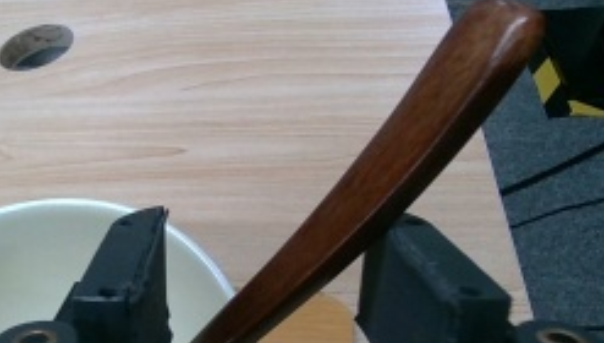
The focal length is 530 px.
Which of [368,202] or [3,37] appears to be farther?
[3,37]

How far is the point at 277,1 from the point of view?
0.34 m

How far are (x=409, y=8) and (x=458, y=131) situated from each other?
0.27 metres

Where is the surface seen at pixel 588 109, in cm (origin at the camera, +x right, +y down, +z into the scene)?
(54.8, -11.7, 113.9)

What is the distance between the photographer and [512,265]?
206 mm

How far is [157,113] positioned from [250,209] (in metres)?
0.08

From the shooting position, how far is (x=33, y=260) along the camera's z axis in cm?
14.7

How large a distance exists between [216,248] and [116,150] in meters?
0.08

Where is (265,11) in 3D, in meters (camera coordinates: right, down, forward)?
(-0.024, -0.097, 0.332)

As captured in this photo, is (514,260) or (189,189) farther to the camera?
(189,189)

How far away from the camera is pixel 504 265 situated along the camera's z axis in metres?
0.21

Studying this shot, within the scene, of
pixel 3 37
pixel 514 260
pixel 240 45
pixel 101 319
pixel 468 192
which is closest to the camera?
pixel 101 319

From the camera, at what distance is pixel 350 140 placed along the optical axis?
0.25 m

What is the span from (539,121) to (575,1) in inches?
17.05

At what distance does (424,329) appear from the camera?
7.9 cm

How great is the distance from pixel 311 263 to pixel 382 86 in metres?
0.21

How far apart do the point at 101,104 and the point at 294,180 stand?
120 mm

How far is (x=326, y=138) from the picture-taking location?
0.26m

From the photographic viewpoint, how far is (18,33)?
0.34 meters

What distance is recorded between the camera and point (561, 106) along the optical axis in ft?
3.76

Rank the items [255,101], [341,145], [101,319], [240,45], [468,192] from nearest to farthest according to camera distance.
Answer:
[101,319] < [468,192] < [341,145] < [255,101] < [240,45]

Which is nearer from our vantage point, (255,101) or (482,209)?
(482,209)

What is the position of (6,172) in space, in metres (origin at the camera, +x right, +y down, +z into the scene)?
(-0.147, 0.000, 0.247)
